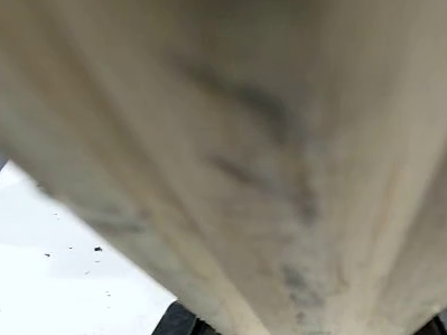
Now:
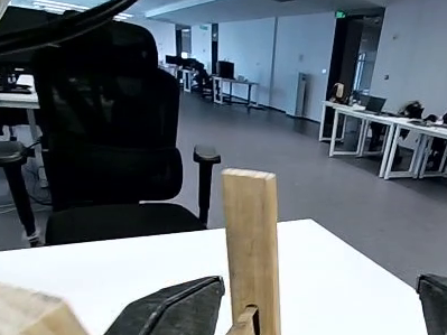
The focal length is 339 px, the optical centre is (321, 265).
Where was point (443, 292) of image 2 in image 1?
on the gripper
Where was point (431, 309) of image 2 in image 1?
on the gripper
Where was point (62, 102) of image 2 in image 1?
out of view
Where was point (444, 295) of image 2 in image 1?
on the gripper
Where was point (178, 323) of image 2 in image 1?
on the gripper
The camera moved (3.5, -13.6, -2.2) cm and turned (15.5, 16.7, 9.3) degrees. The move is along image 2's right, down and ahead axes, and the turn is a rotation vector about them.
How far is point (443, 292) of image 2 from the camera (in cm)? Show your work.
In image 1: it moves with the camera, so can't triangulate
Depth by eye ≈ 8.4 cm
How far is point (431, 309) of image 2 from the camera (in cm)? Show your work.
In image 1: it moves with the camera, so can't triangulate
Depth by eye ≈ 9.2 cm
